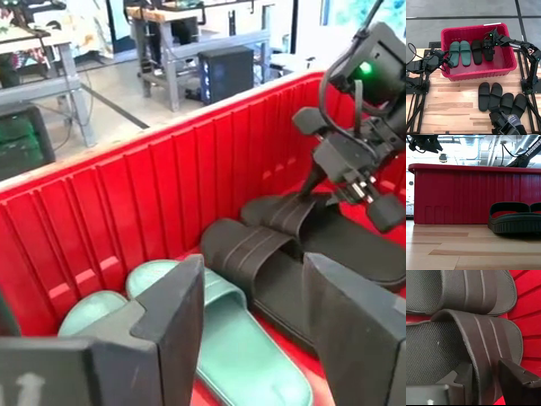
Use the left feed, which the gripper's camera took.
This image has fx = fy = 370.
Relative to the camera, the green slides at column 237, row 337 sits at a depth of 40.2 cm.
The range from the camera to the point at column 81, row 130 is 298.1 cm.
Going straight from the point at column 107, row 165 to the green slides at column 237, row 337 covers 23.4 cm.
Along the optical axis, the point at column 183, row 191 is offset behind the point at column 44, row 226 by 10.7 cm.
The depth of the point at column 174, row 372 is 6.8 cm.
